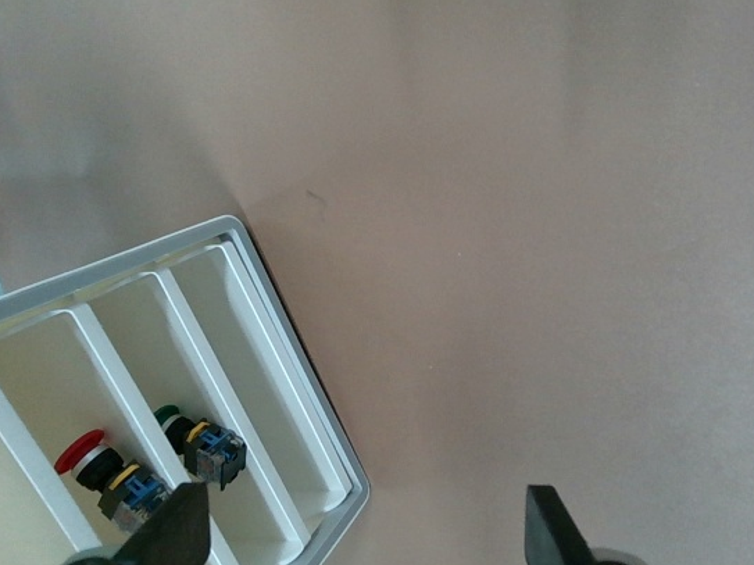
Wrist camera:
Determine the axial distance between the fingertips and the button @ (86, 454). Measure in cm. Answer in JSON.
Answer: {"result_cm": 19.9}
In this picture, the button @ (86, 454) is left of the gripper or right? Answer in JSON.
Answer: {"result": "left"}
